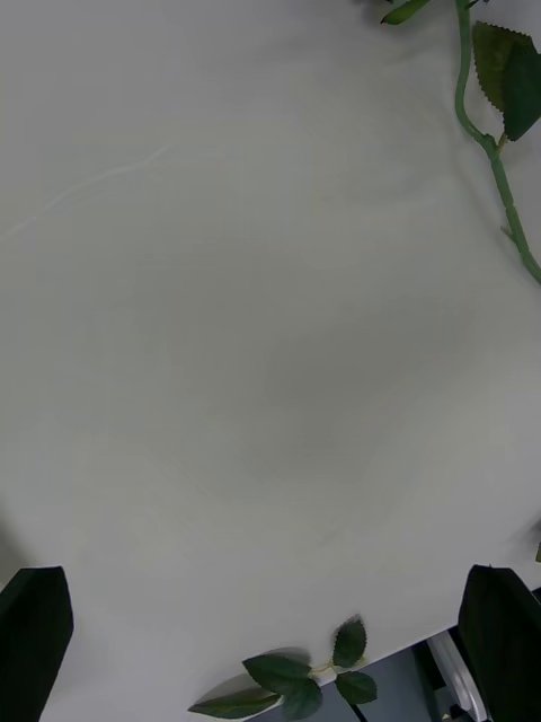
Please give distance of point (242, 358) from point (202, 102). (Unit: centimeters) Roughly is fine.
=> 14 centimeters
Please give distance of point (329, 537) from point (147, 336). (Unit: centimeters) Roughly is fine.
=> 20 centimeters
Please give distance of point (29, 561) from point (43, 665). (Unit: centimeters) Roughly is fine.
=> 24 centimeters
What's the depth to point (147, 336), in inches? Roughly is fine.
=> 10 inches
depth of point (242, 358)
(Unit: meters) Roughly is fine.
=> 0.27 meters
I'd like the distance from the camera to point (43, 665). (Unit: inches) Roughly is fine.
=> 4 inches
